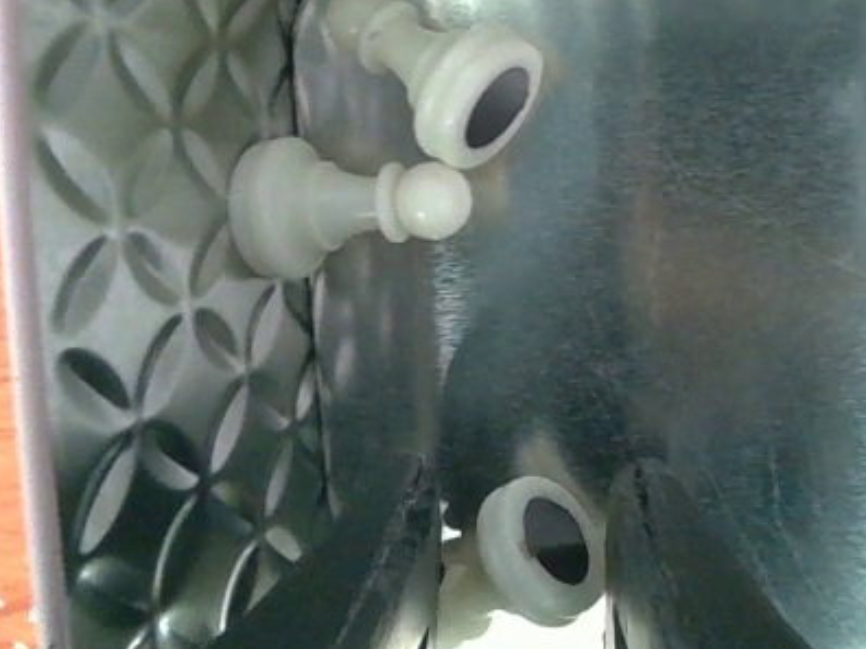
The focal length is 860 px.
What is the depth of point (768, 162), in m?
0.093
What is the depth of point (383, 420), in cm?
10.5
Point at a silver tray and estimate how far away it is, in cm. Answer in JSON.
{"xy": [25, 143], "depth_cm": 6.1}
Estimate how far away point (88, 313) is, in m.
0.067
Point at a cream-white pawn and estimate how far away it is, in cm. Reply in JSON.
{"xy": [528, 553], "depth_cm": 9.3}
